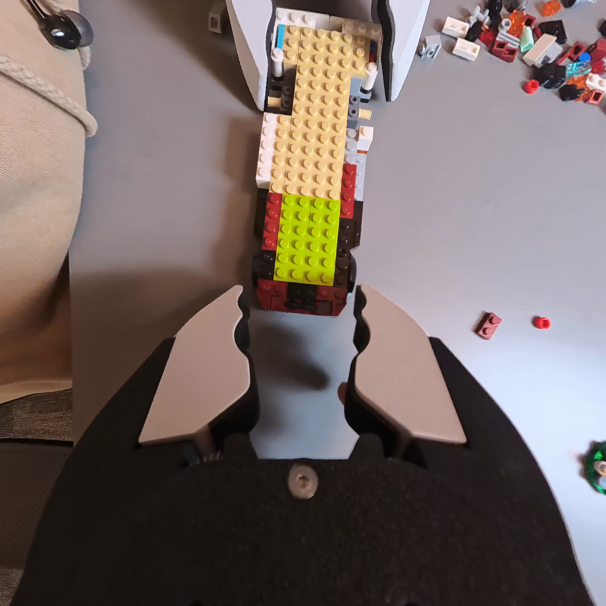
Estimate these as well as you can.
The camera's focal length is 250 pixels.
**Question:** Going by depth from the camera, is pixel x=545, y=79 the nearer one relative to pixel x=36, y=252? Reply YES or NO.
**Answer:** NO

**Question:** Is it pixel x=81, y=18 or pixel x=225, y=581 that's closer to the camera?
**Answer:** Pixel x=225, y=581, by the look of it.

**Question:** What's the extra depth of pixel x=503, y=137 beyond pixel x=258, y=184, in millimeters?
**Answer:** 25 mm, approximately.

**Question:** Distance of pixel x=81, y=18 relative to pixel x=36, y=252, in millimeters?
**Answer:** ~118 mm

**Question:** Estimate the camera's range to pixel x=257, y=355. [millimeters]
**Answer:** The camera is 154 mm from pixel x=257, y=355.

**Question:** Distance between pixel x=545, y=79 and pixel x=503, y=137 please
[millimeters]
**Answer:** roughly 47 mm

**Question:** Quick check: how far is pixel x=257, y=355 from pixel x=258, y=184, in millimeters?
**Answer:** 101 mm

